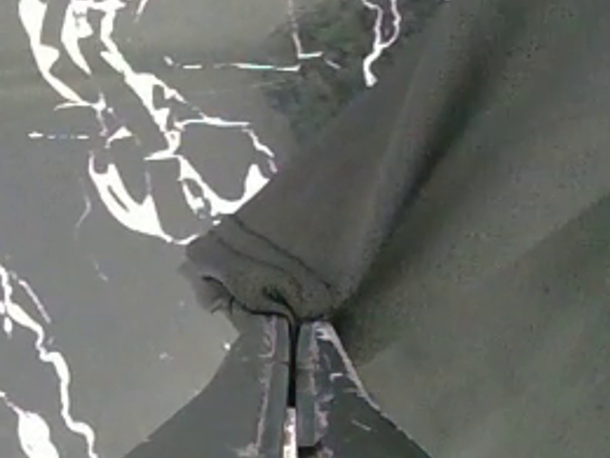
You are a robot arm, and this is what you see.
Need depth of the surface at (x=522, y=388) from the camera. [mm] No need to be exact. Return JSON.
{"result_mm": 235}
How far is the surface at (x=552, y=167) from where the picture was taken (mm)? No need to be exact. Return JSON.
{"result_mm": 212}
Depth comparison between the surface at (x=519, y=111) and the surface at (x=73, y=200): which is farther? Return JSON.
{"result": "surface at (x=73, y=200)"}
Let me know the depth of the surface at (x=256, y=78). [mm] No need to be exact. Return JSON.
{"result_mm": 246}
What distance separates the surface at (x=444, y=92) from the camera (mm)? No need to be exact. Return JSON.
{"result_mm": 202}
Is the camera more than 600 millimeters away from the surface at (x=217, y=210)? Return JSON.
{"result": false}
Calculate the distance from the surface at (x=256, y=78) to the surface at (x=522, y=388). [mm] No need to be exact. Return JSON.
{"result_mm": 107}
